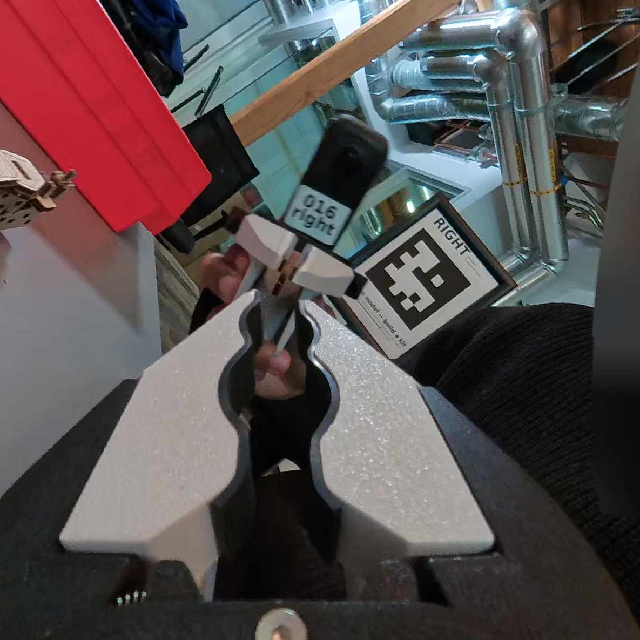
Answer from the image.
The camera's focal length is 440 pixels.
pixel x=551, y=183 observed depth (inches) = 110
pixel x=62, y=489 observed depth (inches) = 3
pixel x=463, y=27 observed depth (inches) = 104
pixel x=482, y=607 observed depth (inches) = 2
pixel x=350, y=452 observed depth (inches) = 3
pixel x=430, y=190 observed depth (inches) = 167
